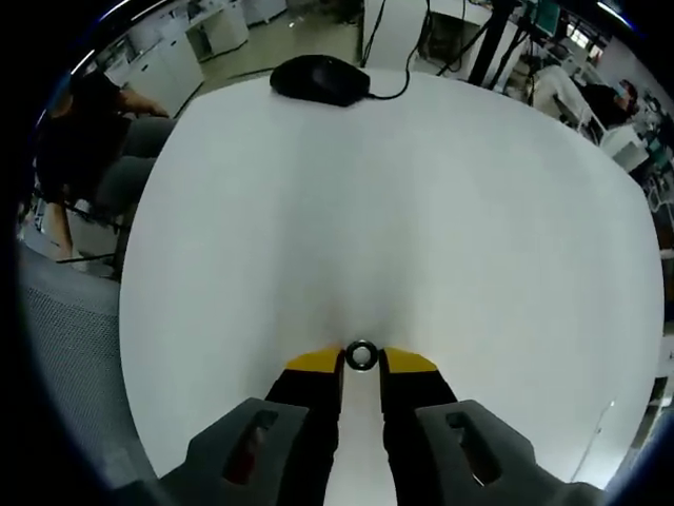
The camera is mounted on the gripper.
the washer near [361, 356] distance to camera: 12.1 centimetres.
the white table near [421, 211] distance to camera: 14.8 centimetres.
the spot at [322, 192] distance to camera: 15.3 centimetres.
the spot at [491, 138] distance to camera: 17.1 centimetres.
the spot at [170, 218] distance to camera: 15.2 centimetres.
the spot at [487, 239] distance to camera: 14.2 centimetres.
